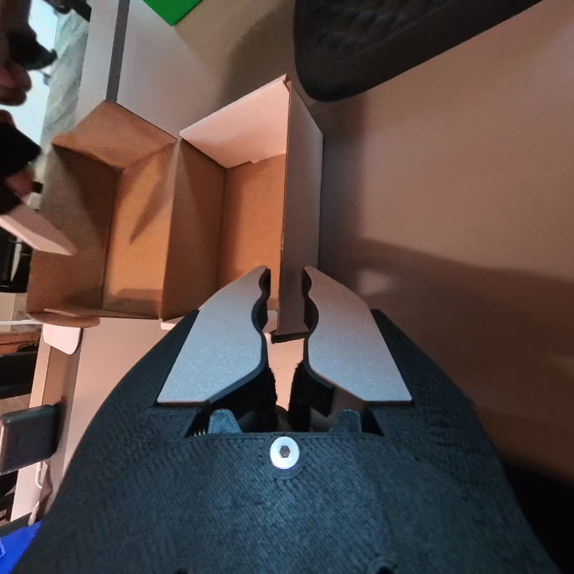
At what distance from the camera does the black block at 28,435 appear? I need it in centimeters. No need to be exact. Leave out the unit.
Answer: 35
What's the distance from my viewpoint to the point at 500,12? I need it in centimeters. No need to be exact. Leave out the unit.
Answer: 13
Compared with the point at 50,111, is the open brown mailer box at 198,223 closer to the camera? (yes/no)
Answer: yes
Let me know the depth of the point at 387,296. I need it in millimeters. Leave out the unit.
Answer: 151
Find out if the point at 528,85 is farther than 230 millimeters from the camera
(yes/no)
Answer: no
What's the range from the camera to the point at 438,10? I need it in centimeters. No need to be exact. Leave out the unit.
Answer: 13
